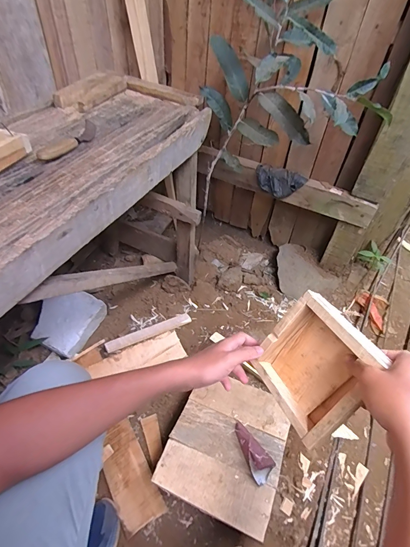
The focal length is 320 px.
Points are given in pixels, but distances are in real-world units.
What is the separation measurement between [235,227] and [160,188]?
0.372m

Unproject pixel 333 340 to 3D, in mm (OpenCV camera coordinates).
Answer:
(180, 94, 452)

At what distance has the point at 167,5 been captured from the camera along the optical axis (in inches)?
36.93

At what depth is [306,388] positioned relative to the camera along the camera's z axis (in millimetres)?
469

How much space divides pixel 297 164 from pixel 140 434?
94.9cm

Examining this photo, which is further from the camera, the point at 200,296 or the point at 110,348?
the point at 200,296

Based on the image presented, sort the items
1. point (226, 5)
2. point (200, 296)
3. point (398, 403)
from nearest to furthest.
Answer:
point (398, 403), point (226, 5), point (200, 296)

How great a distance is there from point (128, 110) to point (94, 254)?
0.661 m

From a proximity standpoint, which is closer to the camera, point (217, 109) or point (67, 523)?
point (67, 523)

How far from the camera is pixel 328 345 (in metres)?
0.456

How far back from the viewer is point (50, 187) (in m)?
0.526

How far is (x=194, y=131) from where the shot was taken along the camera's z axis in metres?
0.757

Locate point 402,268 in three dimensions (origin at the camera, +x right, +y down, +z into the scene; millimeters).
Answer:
(803, -20, 1302)

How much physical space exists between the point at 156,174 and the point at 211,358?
0.417m

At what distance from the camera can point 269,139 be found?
81.2cm

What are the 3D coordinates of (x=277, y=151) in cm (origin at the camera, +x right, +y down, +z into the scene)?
(24.9, -41.9, 109.6)

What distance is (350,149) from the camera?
3.240 feet

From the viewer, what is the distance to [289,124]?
75.9cm

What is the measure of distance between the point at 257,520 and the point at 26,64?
1.091 m

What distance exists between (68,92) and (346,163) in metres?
0.825

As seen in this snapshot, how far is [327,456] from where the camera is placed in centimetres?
79.7

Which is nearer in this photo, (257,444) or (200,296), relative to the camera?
(257,444)

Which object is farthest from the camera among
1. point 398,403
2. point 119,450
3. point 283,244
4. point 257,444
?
point 283,244
